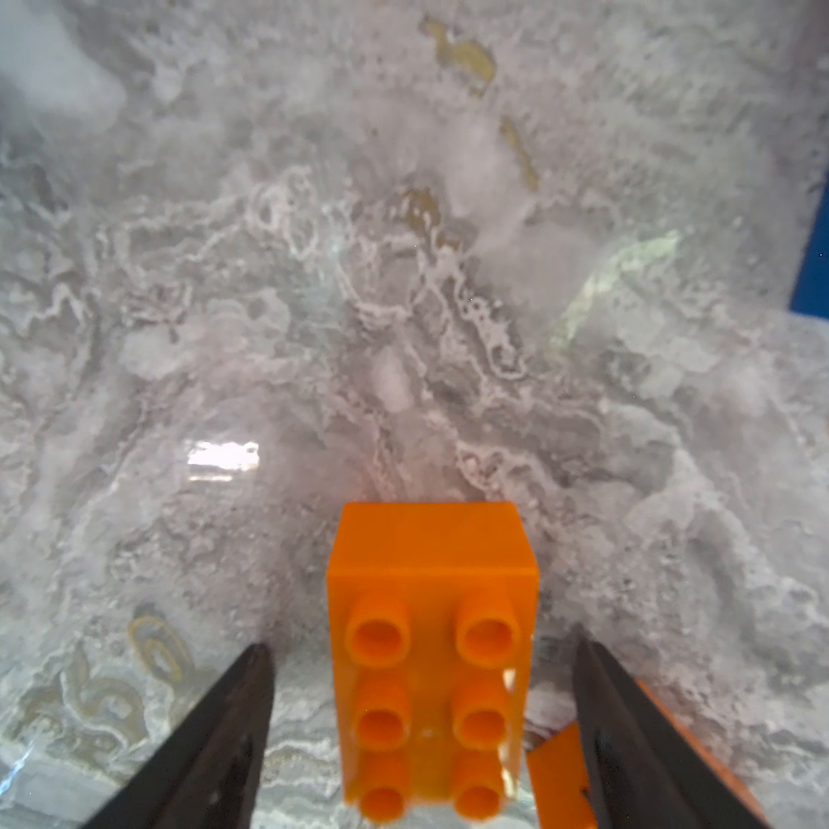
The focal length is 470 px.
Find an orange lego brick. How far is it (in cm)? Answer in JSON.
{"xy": [430, 647], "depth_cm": 7.3}
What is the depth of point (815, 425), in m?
0.083
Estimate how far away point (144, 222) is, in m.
0.071
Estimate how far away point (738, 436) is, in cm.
8.4
